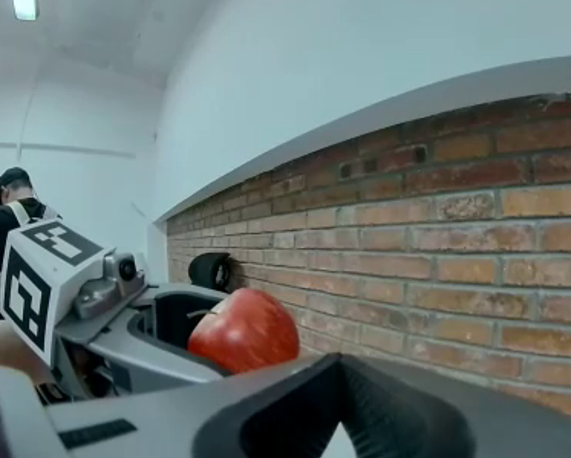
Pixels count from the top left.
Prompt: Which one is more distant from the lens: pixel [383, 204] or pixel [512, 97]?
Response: pixel [383, 204]

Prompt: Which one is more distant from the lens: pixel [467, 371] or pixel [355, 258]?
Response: pixel [355, 258]

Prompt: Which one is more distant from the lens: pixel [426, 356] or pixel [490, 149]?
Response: pixel [426, 356]

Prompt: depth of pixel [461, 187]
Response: 329 mm

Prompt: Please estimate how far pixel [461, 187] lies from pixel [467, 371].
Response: 350 mm

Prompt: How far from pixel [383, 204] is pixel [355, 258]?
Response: 142 mm

